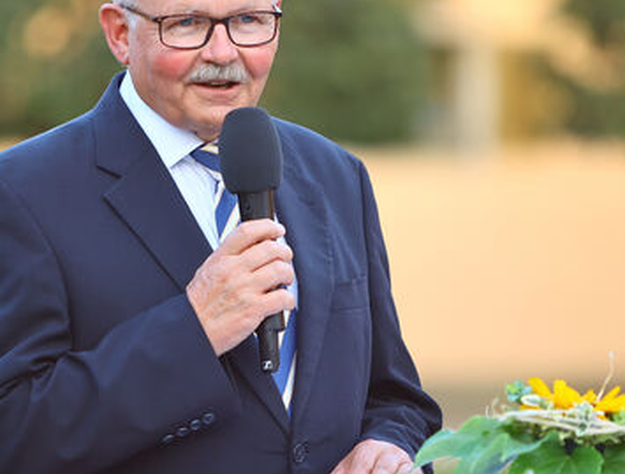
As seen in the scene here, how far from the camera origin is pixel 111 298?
527 cm

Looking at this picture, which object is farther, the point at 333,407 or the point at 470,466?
the point at 333,407

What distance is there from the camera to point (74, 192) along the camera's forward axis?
17.7ft

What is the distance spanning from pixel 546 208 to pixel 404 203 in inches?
71.9

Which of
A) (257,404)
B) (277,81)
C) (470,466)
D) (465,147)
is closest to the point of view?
(470,466)

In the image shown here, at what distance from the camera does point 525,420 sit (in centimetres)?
446

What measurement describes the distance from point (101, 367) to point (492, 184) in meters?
35.3

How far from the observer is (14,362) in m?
5.01

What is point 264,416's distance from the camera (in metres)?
5.37

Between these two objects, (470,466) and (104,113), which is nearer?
(470,466)

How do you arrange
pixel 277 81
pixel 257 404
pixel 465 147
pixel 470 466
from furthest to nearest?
pixel 465 147
pixel 277 81
pixel 257 404
pixel 470 466

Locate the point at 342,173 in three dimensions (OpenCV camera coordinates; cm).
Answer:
(5, -11, 619)

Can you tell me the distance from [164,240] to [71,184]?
7.0 inches

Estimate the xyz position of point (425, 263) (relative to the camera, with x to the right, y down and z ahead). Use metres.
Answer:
(1.22, 0.29, 38.81)

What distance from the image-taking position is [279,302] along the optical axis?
4.85m

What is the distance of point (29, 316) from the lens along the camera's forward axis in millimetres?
5102

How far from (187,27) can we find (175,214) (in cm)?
29

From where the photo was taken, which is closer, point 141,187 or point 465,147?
point 141,187

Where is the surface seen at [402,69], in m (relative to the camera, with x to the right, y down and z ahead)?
(0.71, -1.32, 28.30)

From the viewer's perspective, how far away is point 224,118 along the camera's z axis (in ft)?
17.5

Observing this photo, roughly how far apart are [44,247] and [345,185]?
105 centimetres

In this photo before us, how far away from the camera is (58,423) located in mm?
4941

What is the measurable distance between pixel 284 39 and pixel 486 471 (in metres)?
20.6
